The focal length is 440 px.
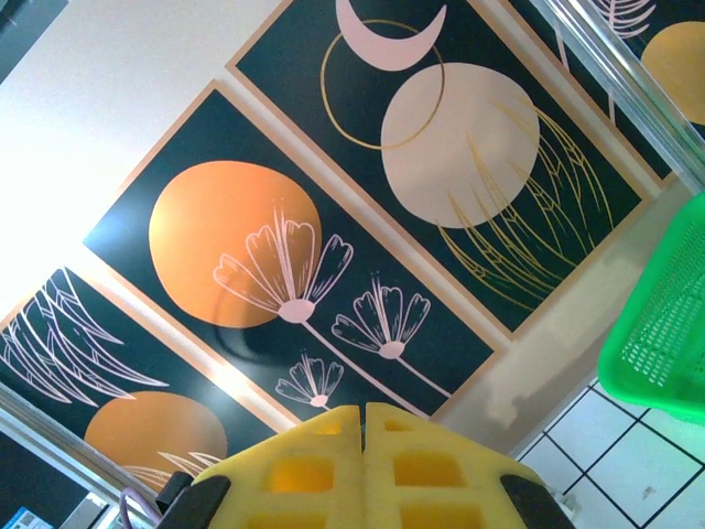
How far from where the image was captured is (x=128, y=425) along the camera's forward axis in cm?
70.9

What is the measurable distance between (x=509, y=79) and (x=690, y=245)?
0.35 metres

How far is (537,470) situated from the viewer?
0.64m

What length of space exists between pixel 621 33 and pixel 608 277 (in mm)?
373

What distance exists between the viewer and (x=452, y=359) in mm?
737

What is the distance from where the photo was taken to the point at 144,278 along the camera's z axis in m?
0.67

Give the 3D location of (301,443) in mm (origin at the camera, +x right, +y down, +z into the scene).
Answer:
(-9, 30, 74)

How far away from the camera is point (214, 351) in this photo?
2.296 ft

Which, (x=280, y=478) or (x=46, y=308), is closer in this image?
(x=280, y=478)

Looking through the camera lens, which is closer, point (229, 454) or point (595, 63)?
point (595, 63)

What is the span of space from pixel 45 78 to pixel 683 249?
92.6cm

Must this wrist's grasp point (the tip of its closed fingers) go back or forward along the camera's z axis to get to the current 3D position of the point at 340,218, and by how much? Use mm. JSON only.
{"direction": "forward", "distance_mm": 590}

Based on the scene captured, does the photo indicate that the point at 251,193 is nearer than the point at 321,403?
Yes

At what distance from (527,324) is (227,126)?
579 millimetres

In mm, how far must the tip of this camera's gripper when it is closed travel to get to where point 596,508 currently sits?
591

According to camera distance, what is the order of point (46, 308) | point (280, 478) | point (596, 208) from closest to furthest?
point (280, 478) → point (46, 308) → point (596, 208)

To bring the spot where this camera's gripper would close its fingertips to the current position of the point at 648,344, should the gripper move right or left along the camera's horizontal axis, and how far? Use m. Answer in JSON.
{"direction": "right", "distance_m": 0.389}

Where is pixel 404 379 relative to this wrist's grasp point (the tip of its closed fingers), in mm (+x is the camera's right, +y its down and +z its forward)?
(87, 152, 642)

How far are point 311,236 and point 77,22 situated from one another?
434 mm

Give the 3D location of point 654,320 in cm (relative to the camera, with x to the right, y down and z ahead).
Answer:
(40.6, 6.8, 57.8)

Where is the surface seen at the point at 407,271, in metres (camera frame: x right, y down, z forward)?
(0.089, 0.004, 0.707)

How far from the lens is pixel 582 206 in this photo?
0.71m

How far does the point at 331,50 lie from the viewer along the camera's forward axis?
2.096 feet

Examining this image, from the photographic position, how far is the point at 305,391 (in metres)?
0.72

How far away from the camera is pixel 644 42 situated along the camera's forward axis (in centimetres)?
61.1

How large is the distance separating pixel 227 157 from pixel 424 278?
0.36 meters

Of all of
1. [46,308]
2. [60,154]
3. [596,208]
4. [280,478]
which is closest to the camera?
[280,478]
